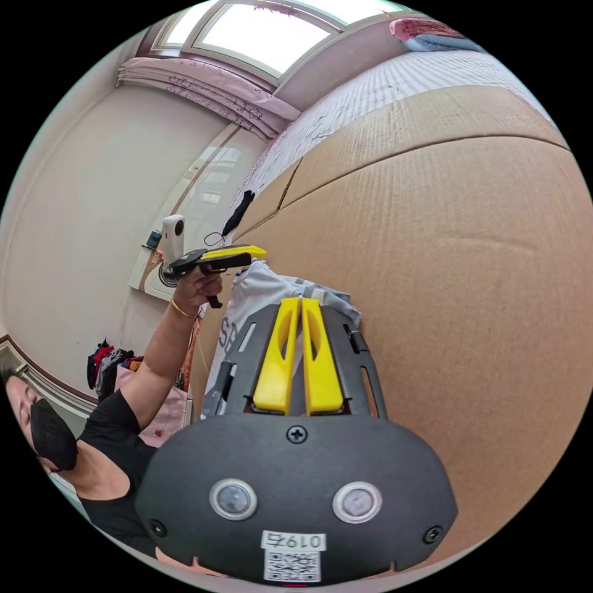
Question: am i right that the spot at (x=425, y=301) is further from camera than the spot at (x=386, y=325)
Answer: no

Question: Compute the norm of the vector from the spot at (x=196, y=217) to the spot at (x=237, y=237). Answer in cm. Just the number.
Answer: 130.3

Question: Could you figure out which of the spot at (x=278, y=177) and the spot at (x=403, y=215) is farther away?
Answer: spot at (x=278, y=177)

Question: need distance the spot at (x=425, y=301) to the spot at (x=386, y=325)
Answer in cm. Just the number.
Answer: 5.8

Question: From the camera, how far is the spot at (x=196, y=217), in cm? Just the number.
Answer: 189.3

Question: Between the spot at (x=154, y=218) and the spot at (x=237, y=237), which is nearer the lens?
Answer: spot at (x=237, y=237)

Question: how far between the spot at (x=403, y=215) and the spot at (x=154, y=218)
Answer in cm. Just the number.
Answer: 268.1

